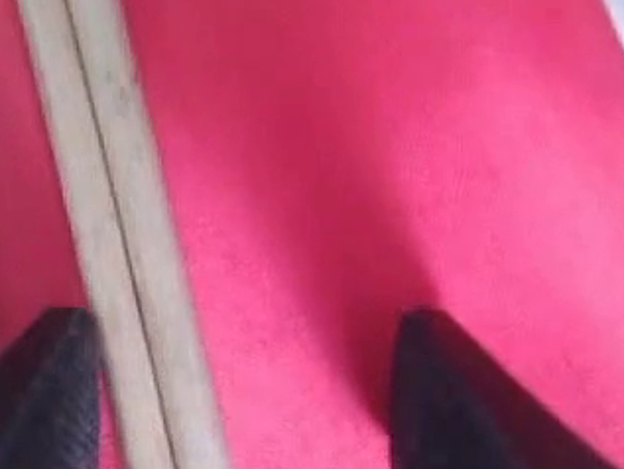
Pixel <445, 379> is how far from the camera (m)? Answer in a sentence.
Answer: Pixel <445, 379> appears at a camera distance of 0.101 metres.
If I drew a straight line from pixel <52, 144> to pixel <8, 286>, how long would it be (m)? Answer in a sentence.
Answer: Taking depth into account, pixel <52, 144> and pixel <8, 286> are 0.018 metres apart.
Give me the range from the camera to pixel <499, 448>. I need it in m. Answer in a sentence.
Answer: From the viewpoint of this photo, pixel <499, 448> is 0.089 metres away.
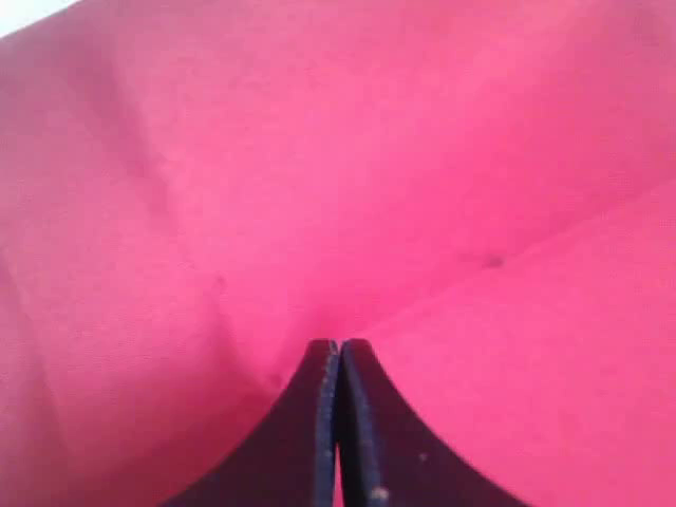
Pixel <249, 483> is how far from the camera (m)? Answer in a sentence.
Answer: Pixel <249, 483> appears at a camera distance of 0.065 metres.
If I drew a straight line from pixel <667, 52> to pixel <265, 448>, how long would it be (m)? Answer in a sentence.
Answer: Taking depth into account, pixel <667, 52> and pixel <265, 448> are 0.179 metres apart.
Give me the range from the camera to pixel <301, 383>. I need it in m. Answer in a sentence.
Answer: From the viewpoint of this photo, pixel <301, 383> is 0.094 metres away.
